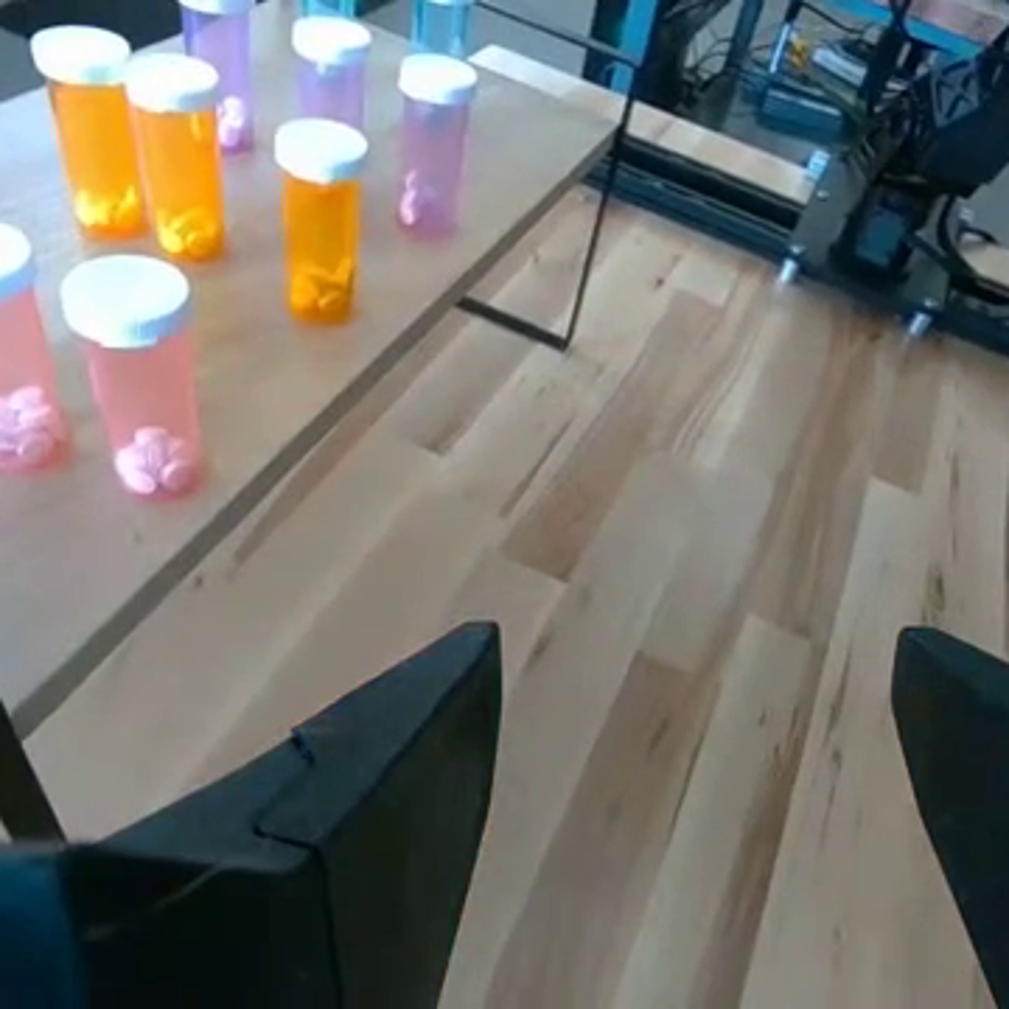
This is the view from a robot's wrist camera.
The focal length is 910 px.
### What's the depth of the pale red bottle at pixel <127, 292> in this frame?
approximately 20.6 centimeters

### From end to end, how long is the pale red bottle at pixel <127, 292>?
approximately 6.2 centimeters

